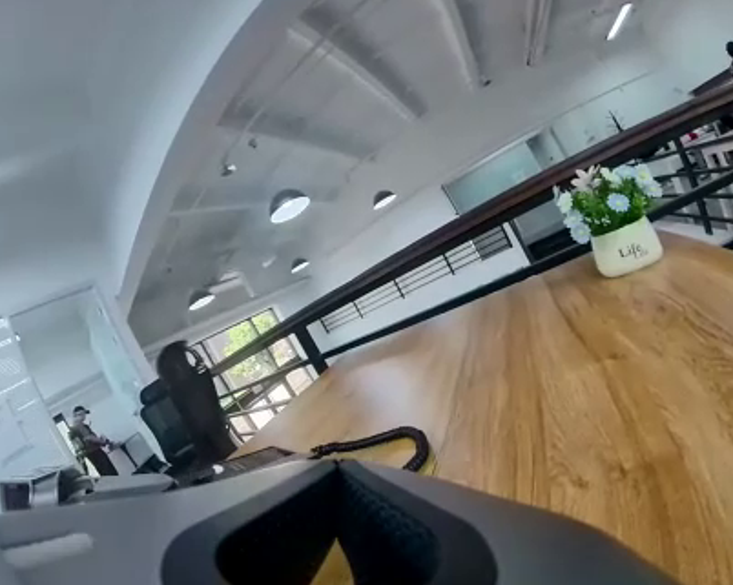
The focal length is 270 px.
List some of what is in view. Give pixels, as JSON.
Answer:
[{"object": "cord", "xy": [418, 443]}, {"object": "white pot", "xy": [628, 252]}]

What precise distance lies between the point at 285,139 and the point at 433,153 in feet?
11.26

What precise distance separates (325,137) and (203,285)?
12.186 ft

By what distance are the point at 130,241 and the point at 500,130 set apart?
6533 millimetres

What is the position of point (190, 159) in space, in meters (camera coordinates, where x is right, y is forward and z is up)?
(-1.048, 1.436, 0.844)

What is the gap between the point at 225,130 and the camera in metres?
2.94

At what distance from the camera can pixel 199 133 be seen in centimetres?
130.1

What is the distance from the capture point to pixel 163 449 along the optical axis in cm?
176.1

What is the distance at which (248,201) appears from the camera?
4.60m

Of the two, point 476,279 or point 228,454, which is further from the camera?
point 476,279

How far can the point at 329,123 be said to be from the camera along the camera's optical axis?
4222 millimetres

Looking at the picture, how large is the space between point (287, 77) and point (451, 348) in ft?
11.54

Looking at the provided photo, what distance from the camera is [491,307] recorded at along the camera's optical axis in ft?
2.12

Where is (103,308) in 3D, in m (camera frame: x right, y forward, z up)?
(-2.613, 2.066, -0.091)

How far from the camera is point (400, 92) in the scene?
436.5 cm

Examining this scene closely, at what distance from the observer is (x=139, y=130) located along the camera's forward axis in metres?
1.39

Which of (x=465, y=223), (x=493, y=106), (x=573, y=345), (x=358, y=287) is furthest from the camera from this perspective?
(x=493, y=106)

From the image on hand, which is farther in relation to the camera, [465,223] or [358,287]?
[358,287]
